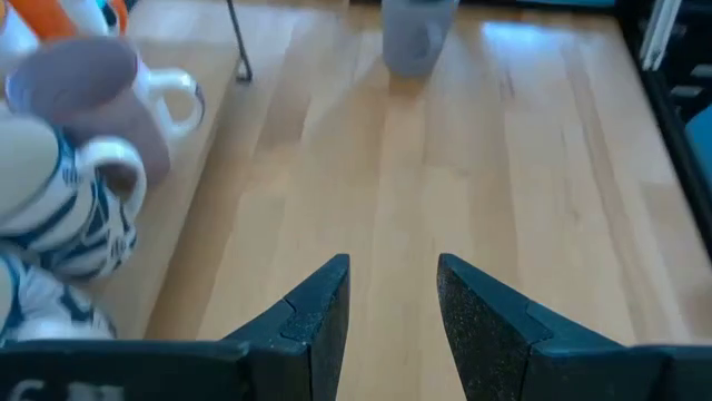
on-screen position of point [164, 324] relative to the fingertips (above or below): below
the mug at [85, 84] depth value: 11 inches
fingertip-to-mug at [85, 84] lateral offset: 9 inches left
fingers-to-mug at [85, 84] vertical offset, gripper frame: 2 inches up
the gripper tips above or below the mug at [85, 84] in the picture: below
